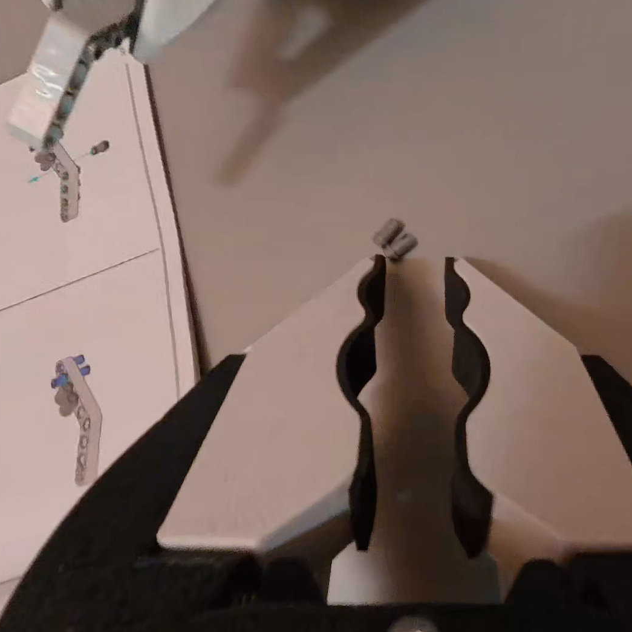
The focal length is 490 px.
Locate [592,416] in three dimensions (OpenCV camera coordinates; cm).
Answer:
(4.7, 1.7, 7.4)

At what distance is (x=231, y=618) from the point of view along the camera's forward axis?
5.5 centimetres

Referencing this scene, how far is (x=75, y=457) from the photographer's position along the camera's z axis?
0.600ft

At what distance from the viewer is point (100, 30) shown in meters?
0.13

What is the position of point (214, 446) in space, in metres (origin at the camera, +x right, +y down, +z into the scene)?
(-0.014, 0.020, 0.082)

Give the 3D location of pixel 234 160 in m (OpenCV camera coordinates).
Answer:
(-0.026, -0.057, 0.189)

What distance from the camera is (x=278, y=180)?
18.0cm

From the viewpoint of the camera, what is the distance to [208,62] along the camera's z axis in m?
0.20

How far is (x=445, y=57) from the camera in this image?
164mm

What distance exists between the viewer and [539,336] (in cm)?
9.3

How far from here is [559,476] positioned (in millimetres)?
66

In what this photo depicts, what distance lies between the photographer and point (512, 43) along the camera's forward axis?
15.6 cm
